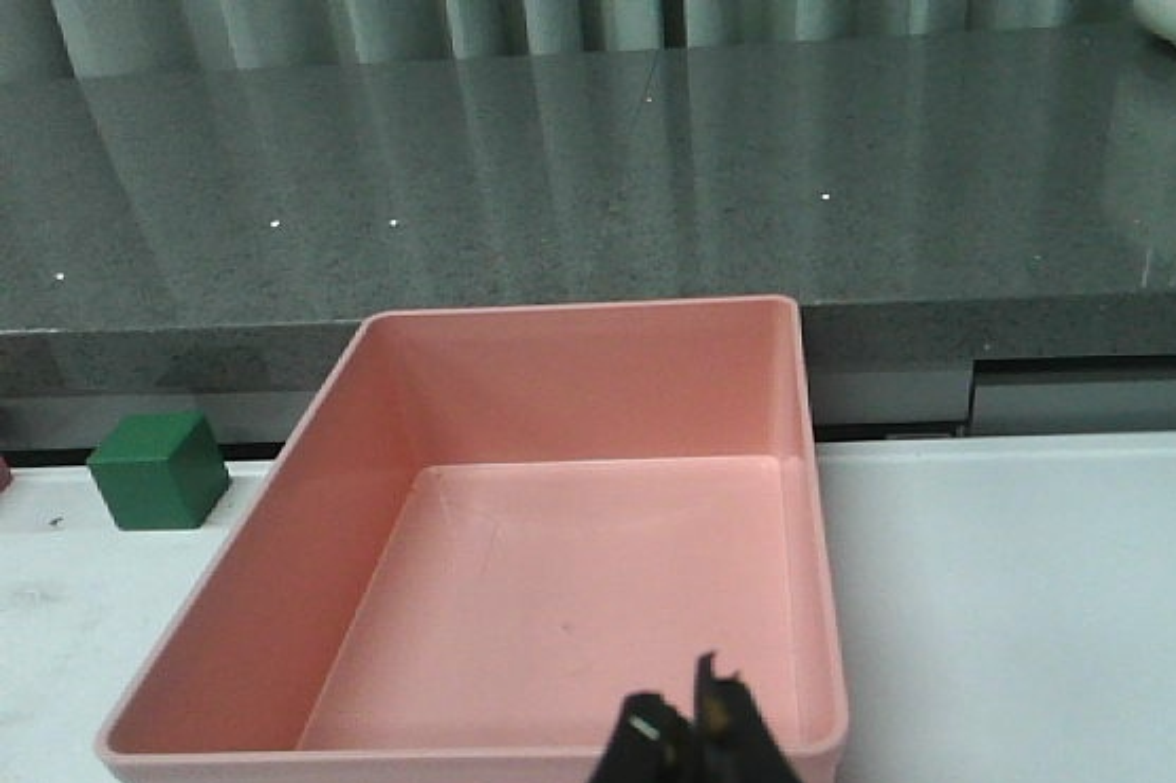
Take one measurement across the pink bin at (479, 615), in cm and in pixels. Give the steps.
Real size ≈ 24.0 cm
Endpoints: (171, 629), (834, 600)
Size in the image = √((834 − 171)² + (629 − 600)²) = 664 px
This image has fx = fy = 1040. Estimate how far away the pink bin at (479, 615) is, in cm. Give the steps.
Depth = focal length × real size / size in the image = 1040 × 24.0 / 664 = 37.6 cm
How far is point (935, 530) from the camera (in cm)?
56.0
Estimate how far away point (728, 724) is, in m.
0.102
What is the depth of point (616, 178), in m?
0.779
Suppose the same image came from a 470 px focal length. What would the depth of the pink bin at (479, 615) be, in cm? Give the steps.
Depth = focal length × real size / size in the image = 470 × 24.0 / 664 = 17.0 cm
